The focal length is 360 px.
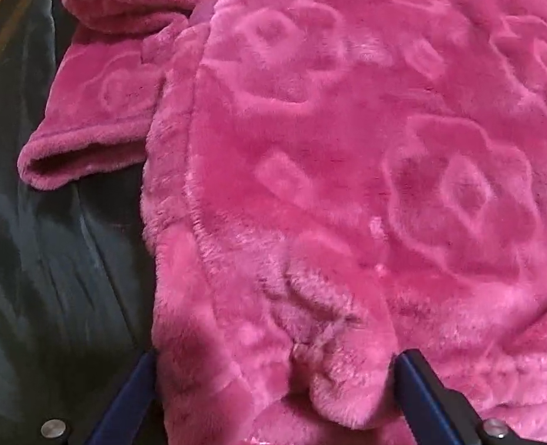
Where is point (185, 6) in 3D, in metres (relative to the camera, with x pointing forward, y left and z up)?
(0.210, 0.059, 0.148)

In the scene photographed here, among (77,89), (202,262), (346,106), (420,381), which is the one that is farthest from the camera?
(77,89)

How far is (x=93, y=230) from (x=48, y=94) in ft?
0.51

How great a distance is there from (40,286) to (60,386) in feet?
0.19

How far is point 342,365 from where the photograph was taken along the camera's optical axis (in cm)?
9.8

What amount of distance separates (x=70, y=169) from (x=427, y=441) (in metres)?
0.22

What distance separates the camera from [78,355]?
0.15 m

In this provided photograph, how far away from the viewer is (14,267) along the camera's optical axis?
0.18m

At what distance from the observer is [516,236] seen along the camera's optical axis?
0.419 feet

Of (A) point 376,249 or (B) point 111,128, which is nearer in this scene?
(A) point 376,249

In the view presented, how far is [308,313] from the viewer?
11.1 centimetres

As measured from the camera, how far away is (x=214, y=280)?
0.374ft

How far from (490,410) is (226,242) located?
0.11 metres

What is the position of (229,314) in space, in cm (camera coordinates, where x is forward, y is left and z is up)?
(11.1, 1.4, -2.9)

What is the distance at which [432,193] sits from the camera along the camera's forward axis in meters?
0.14

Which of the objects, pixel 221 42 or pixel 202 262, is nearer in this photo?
pixel 202 262

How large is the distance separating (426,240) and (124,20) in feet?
0.82

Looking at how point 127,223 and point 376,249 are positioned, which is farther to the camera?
point 127,223

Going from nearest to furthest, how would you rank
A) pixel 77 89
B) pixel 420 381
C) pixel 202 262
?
1. pixel 420 381
2. pixel 202 262
3. pixel 77 89

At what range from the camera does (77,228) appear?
18.3cm

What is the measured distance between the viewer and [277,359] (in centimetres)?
11.0

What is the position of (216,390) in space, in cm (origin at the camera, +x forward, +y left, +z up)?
(10.0, 1.7, -5.0)

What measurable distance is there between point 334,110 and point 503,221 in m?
0.09
